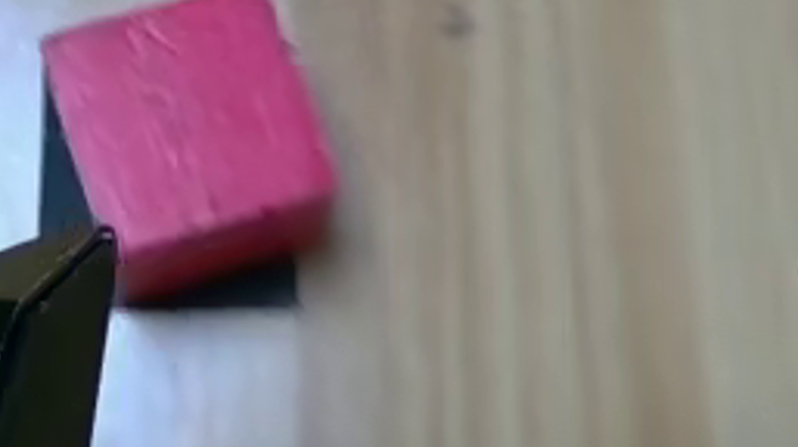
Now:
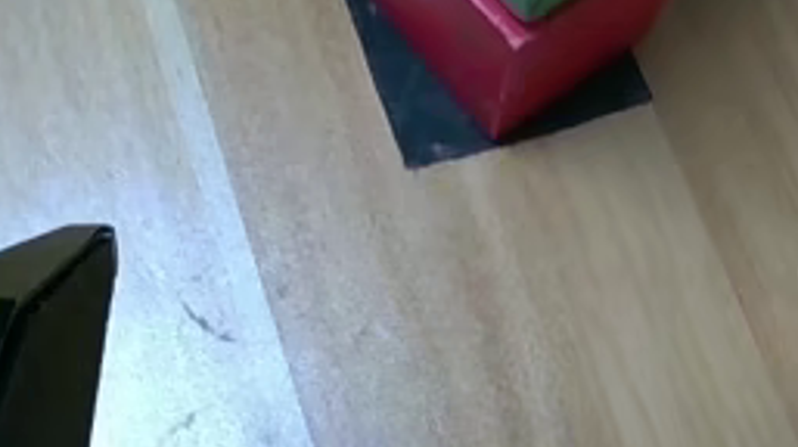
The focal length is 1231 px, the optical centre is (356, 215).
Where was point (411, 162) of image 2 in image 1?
hidden
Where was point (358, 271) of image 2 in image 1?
out of view
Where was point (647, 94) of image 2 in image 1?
[302, 298]
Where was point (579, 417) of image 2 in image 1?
out of view
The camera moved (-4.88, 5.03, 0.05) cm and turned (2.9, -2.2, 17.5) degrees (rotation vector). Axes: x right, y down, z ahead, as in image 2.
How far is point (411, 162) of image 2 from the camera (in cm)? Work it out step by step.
Match in image 1: hidden, so can't triangulate
Estimated depth: about 22.4 cm
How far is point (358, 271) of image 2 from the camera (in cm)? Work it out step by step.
Match in image 1: out of view, so can't triangulate
Estimated depth: about 21.7 cm
